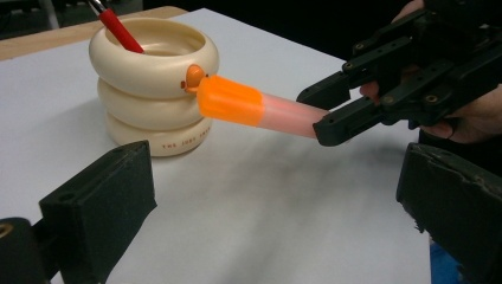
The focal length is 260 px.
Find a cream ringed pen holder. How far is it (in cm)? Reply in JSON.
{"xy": [145, 92], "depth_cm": 19.1}
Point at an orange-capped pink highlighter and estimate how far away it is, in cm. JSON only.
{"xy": [231, 102], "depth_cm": 14.6}
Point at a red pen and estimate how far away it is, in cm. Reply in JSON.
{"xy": [105, 14], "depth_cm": 19.5}
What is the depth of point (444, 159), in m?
0.072
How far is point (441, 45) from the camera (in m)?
0.167
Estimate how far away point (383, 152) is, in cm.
32.4
